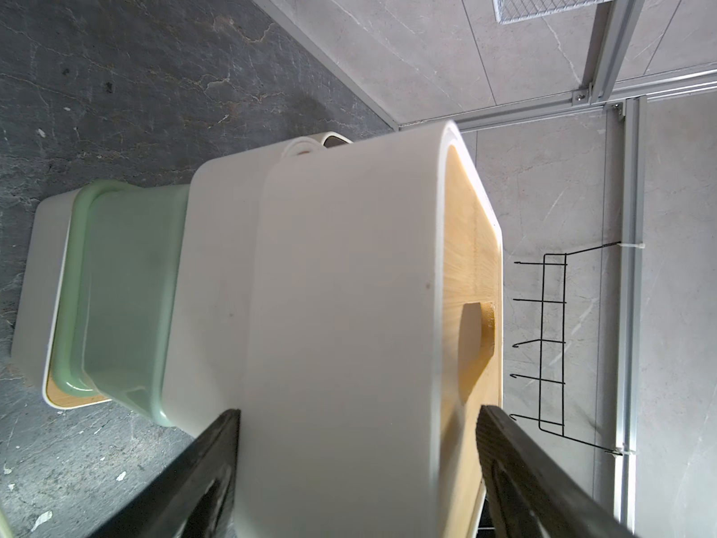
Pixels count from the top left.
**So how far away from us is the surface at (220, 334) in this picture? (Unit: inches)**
Depth: 4.4 in.

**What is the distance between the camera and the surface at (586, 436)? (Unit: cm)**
About 60.5 cm.

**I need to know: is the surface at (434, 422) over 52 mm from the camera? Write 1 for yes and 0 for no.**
1

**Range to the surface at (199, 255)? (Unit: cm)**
12.3 cm or so.

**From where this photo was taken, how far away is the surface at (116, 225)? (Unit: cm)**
It's 16.3 cm away.

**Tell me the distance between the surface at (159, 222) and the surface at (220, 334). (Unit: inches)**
About 2.7 in, straight-line.

